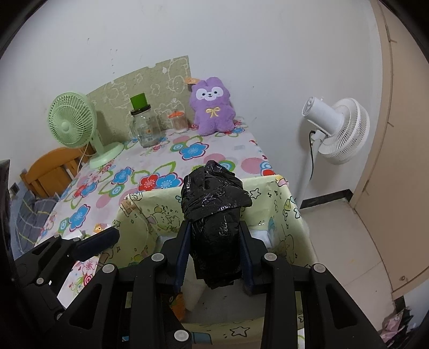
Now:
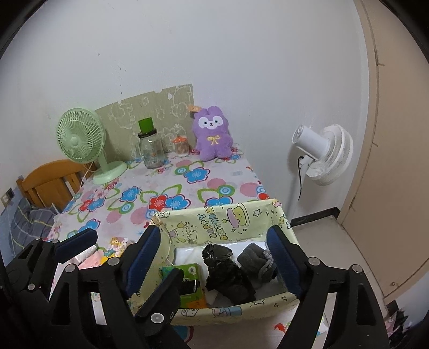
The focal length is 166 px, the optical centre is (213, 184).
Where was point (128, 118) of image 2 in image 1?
[123, 98]
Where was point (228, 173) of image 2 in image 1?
[229, 148]
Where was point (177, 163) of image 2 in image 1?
[174, 139]
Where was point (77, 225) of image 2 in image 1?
[69, 212]
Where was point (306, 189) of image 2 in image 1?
[318, 168]
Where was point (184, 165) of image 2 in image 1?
[181, 141]
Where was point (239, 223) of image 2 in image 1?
hidden
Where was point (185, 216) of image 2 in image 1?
[161, 198]
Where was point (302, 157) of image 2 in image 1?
[314, 132]
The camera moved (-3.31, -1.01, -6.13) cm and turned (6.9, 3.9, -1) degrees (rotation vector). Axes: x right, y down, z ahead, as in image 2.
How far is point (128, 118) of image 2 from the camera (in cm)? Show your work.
Same point in image 1: (123, 98)
Lens distortion: too large to triangulate
Depth by eye ≈ 60.8 cm
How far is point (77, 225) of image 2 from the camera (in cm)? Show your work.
Same point in image 1: (69, 212)
Lens distortion: too large to triangulate
Depth by eye ≈ 36.4 cm
